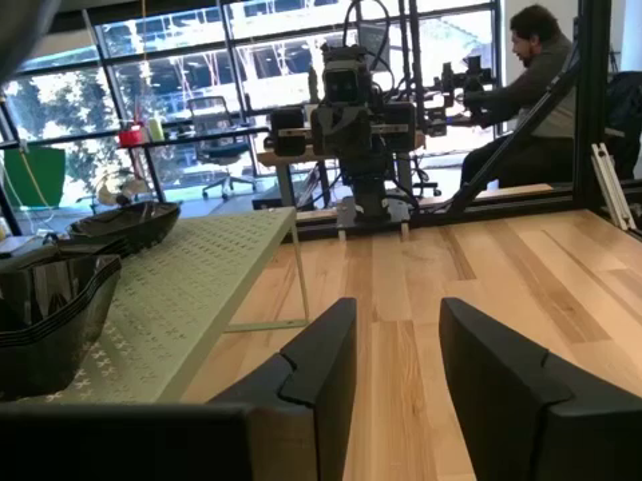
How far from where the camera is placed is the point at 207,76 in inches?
166.43

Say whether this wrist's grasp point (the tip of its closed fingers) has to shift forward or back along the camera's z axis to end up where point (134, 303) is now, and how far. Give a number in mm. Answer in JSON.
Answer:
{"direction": "forward", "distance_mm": 171}

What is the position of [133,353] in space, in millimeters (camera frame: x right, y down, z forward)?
(-92, 56, 221)

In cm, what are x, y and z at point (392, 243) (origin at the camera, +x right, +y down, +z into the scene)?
(11.5, 0.5, 68.3)

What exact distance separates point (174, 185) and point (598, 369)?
451.6 centimetres

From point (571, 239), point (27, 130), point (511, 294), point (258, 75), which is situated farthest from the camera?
point (27, 130)

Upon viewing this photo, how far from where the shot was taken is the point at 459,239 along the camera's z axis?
0.656 m

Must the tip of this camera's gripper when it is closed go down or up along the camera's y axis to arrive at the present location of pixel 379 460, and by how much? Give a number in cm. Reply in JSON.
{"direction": "down", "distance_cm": 13.3}

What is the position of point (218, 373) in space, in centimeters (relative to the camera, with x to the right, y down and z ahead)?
(-9.8, 13.0, 43.1)

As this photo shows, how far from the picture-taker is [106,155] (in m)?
4.502

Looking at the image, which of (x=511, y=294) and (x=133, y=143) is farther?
(x=133, y=143)

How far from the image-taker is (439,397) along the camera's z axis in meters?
0.343

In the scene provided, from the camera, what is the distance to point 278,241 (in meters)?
0.369

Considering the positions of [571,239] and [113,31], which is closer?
[571,239]

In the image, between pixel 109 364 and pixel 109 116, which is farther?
pixel 109 116

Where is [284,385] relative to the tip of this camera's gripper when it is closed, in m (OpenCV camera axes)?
(-0.026, 0.001, -0.044)

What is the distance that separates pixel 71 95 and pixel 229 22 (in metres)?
1.719

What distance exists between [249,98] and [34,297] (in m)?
4.240

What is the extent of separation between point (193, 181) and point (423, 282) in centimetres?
419.0

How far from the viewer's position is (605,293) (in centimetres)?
44.1

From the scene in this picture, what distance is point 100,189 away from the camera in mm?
4365

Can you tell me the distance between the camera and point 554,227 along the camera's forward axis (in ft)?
2.078

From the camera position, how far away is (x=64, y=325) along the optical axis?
0.195m

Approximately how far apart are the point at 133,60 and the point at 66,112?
86.5 centimetres

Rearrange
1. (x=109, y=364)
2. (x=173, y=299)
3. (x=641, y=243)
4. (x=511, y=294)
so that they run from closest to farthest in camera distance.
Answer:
(x=109, y=364)
(x=173, y=299)
(x=511, y=294)
(x=641, y=243)

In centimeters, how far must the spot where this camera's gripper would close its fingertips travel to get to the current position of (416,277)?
46.4

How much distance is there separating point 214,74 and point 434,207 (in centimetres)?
396.6
